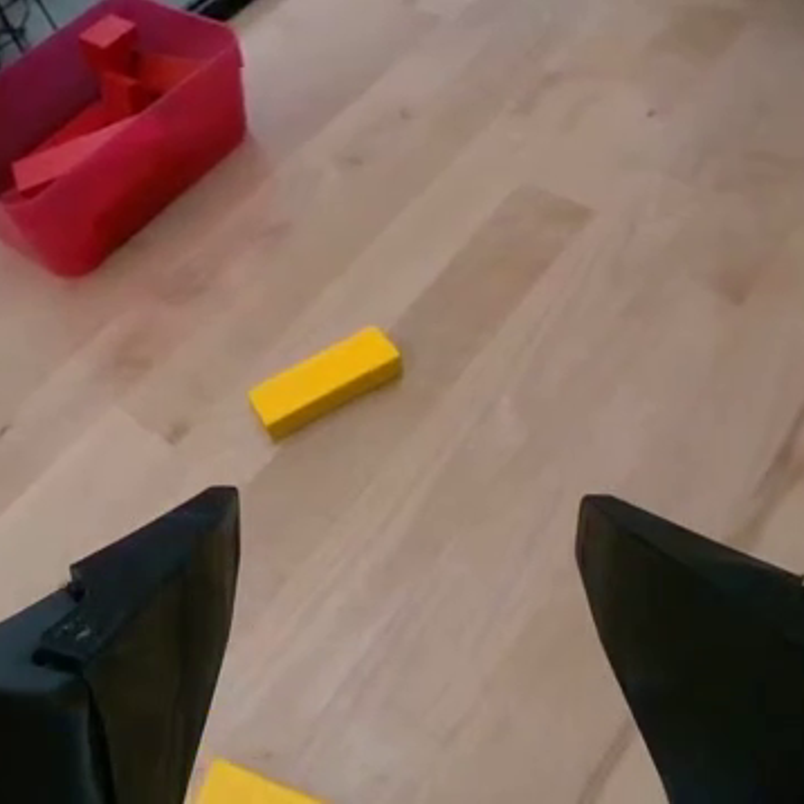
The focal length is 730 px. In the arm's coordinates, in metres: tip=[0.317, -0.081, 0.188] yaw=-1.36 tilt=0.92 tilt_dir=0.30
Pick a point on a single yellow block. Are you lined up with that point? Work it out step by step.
Single yellow block: pixel (324, 380)
Going straight down, the gripper lands at: (425, 735)
Gap right in the image ≈ -0.040 m
Gap up in the image ≈ 0.160 m
Image right, in the arm's axes = (cos(yaw), sin(yaw)) = (cos(-1.36), sin(-1.36)) = (0.209, -0.978)
Image up, in the arm's axes = (-sin(yaw), cos(yaw)) = (0.978, 0.209)
Move = gap right × image right + gap up × image up = -0.040 × (0.209, -0.978) + 0.160 × (0.978, 0.209) = (0.148, 0.073) m
Target = tip + move = (0.317, -0.081) + (0.148, 0.073) = (0.465, -0.008) m
Length of the move = √(0.148² + 0.073²) = 0.165 m
Lined up (within 0.02 m)? 0.165 ≥ 0.02, so no
